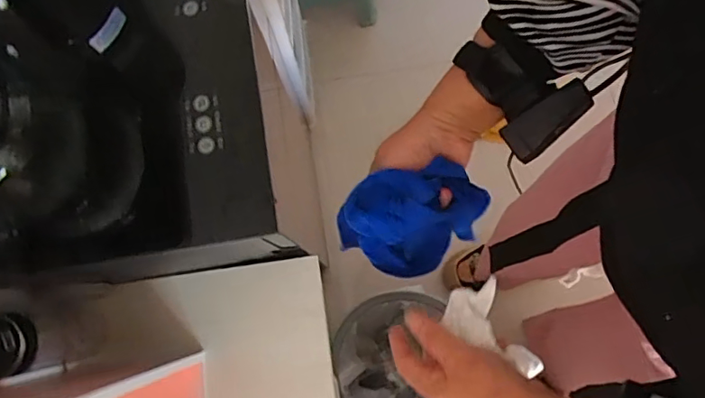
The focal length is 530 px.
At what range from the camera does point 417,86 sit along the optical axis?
1.379 metres

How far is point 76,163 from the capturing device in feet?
1.517

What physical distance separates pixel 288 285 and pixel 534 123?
0.413 m

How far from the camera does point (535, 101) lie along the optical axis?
41.1 cm

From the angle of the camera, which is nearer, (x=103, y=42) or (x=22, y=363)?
(x=103, y=42)

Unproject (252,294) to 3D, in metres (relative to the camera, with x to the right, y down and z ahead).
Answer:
(-0.134, 0.128, 0.707)

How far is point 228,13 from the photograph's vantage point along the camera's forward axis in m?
0.674

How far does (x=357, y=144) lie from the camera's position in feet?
4.642

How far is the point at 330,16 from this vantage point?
1.360m

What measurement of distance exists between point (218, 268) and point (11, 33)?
1.325 feet

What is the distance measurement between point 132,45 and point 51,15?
4.14 inches

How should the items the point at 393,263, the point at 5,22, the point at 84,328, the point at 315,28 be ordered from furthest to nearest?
the point at 315,28 → the point at 84,328 → the point at 393,263 → the point at 5,22

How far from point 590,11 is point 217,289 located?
0.541 meters

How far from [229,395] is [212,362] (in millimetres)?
48

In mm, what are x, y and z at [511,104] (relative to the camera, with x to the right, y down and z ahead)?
(123, -74, 412)

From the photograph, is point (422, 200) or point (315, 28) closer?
point (422, 200)

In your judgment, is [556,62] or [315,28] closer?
[556,62]

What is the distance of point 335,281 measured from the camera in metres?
1.377

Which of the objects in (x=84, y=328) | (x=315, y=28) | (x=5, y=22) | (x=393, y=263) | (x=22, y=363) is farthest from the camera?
(x=315, y=28)

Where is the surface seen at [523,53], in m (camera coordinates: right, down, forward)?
(0.129, -0.110, 0.401)

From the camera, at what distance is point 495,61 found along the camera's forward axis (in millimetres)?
399

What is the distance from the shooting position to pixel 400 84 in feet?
4.504

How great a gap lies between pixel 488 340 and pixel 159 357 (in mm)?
456
